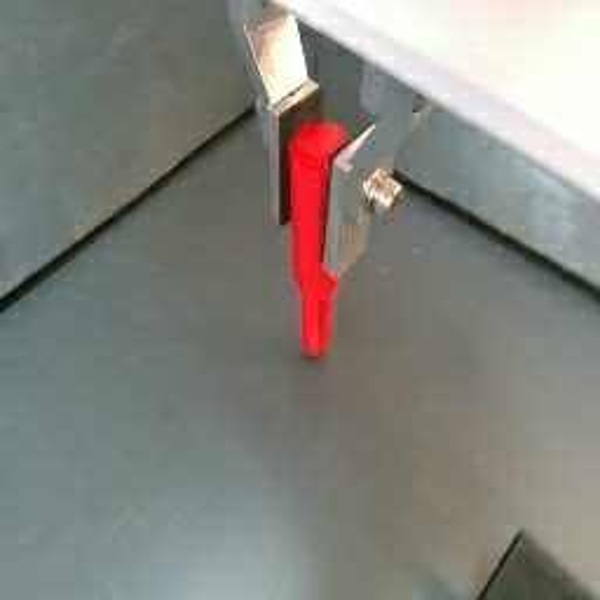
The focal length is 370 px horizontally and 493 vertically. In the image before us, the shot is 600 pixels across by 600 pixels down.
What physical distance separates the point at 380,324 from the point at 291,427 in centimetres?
7.2

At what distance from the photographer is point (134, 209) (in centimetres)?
27.7

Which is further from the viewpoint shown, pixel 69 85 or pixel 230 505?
pixel 69 85

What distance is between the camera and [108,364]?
8.30 inches

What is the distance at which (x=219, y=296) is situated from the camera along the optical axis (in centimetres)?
23.3

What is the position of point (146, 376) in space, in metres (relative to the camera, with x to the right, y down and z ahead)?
(-0.083, 0.031, 0.206)

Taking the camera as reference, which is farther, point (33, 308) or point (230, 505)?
point (33, 308)

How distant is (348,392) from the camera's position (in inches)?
7.79

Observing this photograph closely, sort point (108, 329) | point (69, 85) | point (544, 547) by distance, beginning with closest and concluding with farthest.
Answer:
point (544, 547) → point (108, 329) → point (69, 85)

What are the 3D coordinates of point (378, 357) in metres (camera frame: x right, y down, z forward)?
(0.048, 0.023, 0.208)

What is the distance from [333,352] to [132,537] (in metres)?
0.122

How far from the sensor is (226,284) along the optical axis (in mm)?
238

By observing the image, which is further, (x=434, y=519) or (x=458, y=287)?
(x=458, y=287)

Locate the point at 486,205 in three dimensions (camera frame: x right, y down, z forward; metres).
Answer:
(0.133, -0.051, 0.251)

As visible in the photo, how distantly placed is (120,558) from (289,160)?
0.148 meters

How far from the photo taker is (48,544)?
165 mm

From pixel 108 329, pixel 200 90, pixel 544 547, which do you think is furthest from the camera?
pixel 200 90

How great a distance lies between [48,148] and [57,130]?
0.47 inches

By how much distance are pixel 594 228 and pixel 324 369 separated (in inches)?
6.88

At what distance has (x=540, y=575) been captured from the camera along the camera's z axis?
0.123 m

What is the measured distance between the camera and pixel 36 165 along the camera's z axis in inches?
9.45

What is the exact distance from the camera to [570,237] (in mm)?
224

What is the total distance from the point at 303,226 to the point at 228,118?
211 mm
